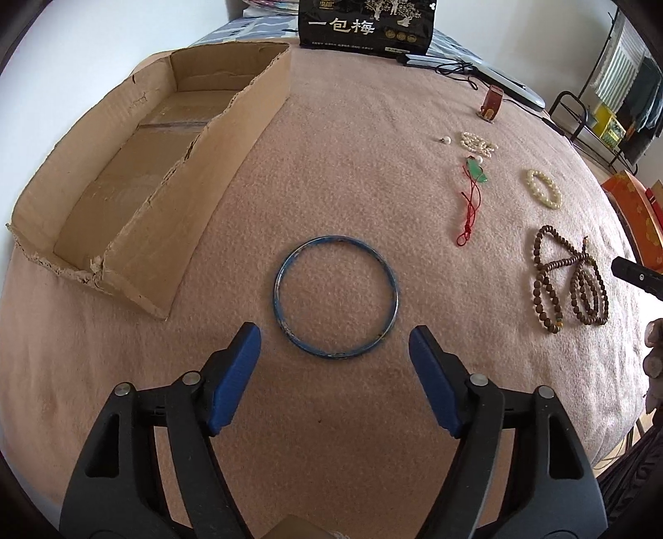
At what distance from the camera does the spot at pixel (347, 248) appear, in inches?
6
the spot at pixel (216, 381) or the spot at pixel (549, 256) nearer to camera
spot at pixel (216, 381)
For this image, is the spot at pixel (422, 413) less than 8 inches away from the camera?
Yes
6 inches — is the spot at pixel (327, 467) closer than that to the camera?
Yes
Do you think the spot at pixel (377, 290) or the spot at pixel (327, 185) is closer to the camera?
spot at pixel (377, 290)
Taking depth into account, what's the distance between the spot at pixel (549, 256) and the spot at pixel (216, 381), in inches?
10
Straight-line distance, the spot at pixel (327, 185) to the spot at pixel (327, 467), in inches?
7
